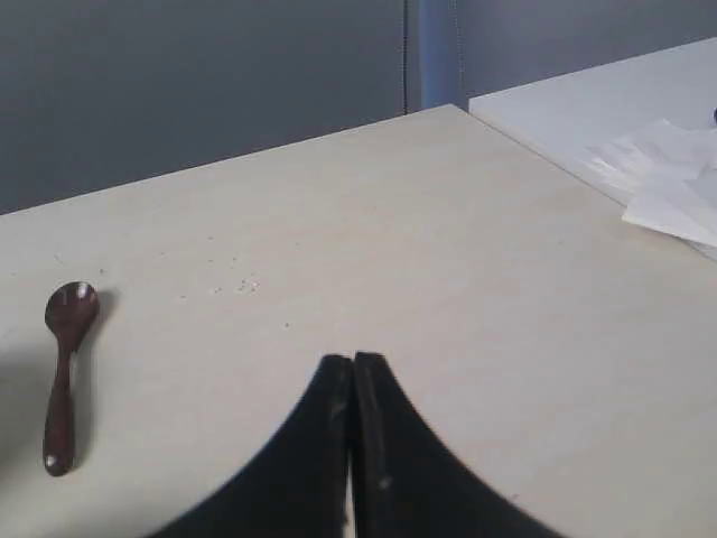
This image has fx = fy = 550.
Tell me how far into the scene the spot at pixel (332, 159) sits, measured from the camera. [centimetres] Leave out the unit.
62.0

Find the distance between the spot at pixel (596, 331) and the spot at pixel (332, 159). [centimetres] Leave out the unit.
35.1

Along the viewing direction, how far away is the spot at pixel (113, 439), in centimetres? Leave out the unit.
33.8

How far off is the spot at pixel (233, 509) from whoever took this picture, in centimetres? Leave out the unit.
6.4

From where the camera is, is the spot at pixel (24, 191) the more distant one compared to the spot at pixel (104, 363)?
yes

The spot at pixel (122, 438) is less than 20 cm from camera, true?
no

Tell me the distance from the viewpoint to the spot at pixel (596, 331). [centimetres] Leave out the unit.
36.5

